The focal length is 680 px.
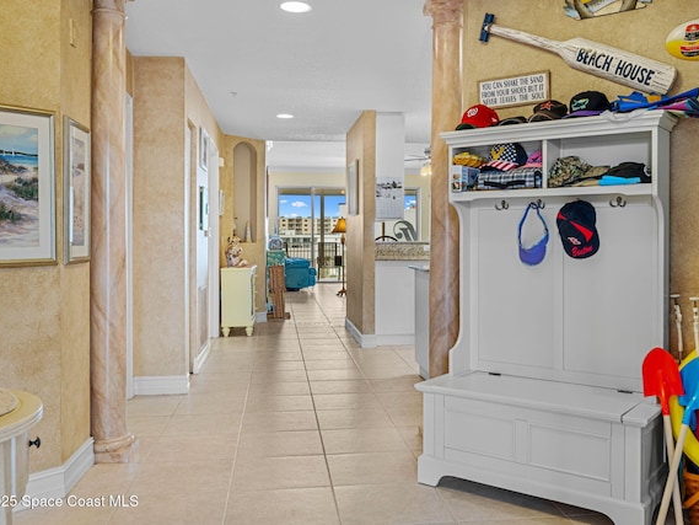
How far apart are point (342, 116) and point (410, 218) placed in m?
8.63

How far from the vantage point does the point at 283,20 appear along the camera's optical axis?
4358mm

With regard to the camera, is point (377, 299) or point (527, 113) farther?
point (377, 299)

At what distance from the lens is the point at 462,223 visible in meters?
3.55

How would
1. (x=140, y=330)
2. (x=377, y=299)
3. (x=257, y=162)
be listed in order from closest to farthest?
(x=140, y=330) < (x=377, y=299) < (x=257, y=162)

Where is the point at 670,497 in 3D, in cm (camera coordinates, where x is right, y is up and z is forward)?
(122, -89, 256)

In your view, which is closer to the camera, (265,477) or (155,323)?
(265,477)

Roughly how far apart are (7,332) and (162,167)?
2.43m

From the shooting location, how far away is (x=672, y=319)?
9.94 ft

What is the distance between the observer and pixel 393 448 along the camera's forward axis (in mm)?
3896

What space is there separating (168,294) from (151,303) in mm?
145

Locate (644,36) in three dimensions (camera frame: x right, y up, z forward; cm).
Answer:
(135, 103, 308)

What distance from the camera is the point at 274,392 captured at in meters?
5.29

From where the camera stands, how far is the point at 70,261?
3.26 meters

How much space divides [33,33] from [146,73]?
2221mm

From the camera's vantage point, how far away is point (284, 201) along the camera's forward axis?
617 inches

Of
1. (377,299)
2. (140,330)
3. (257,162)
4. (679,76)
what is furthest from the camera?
(257,162)

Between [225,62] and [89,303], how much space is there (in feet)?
8.31

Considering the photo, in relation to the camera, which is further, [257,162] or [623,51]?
[257,162]

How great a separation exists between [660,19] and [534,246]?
1167 mm

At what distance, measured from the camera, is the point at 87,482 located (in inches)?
134

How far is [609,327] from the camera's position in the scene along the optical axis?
3165 millimetres

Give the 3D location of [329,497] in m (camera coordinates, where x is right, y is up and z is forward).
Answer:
(-0.09, -1.10, 3.18)
